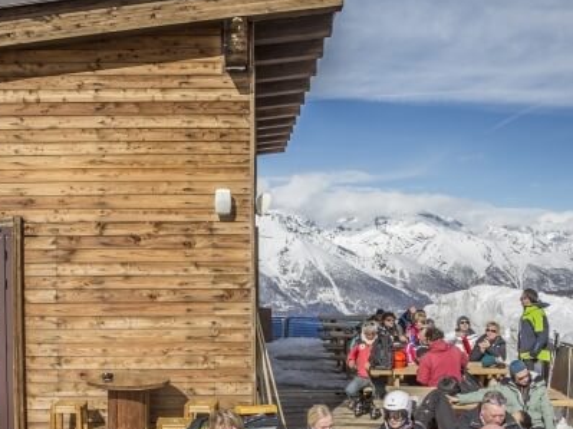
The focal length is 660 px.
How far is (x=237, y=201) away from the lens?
24.8 ft

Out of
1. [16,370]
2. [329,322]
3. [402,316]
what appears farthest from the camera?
[329,322]

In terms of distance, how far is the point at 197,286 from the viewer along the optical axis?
24.5 ft

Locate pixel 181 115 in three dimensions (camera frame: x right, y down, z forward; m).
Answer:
(-1.19, -1.11, 7.57)

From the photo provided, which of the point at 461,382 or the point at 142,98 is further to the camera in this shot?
the point at 461,382

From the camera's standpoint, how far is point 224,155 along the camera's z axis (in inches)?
299

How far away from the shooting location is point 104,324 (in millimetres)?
7442

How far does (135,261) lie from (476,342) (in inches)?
330

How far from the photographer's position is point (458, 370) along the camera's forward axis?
10359mm

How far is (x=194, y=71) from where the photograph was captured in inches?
299

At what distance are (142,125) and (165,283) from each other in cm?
181

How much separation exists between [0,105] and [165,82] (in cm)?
189

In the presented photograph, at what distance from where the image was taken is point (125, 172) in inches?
296

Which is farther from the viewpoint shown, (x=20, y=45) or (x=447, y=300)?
(x=447, y=300)

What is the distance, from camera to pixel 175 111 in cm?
757

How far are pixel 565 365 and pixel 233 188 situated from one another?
7.06 meters

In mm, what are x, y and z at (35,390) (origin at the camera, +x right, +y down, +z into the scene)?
(-2875, 2019, 7403)

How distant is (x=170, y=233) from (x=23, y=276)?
5.68 ft

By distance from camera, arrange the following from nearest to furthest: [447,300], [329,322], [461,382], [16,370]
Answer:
[16,370] → [461,382] → [329,322] → [447,300]

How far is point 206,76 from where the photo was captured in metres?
7.61

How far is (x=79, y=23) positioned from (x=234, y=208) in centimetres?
262

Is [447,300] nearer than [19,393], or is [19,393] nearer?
[19,393]

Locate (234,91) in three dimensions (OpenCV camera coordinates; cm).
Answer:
(-59, -139, 759)
